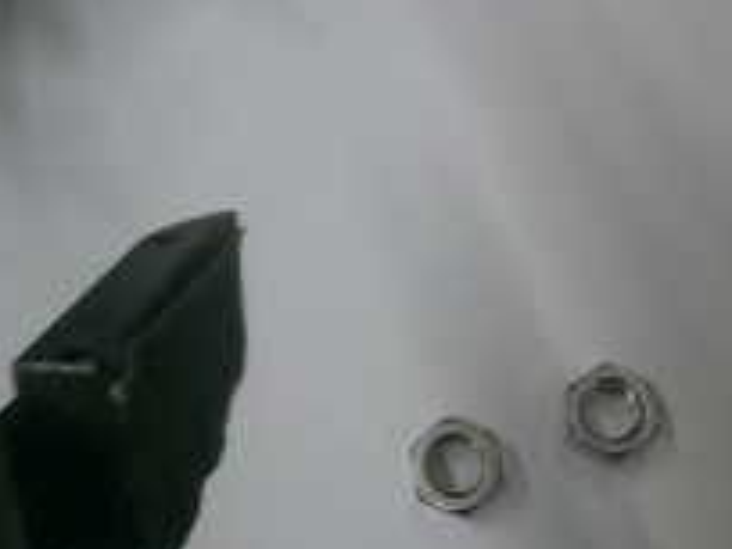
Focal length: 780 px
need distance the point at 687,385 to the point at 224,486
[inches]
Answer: 4.7 inches
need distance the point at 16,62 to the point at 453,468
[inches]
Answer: 8.0 inches
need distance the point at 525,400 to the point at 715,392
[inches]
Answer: 1.8 inches
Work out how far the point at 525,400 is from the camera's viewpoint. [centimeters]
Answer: 19.7 centimeters
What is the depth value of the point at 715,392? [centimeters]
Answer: 18.8 centimeters
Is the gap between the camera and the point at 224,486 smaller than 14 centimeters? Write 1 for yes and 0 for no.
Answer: 0
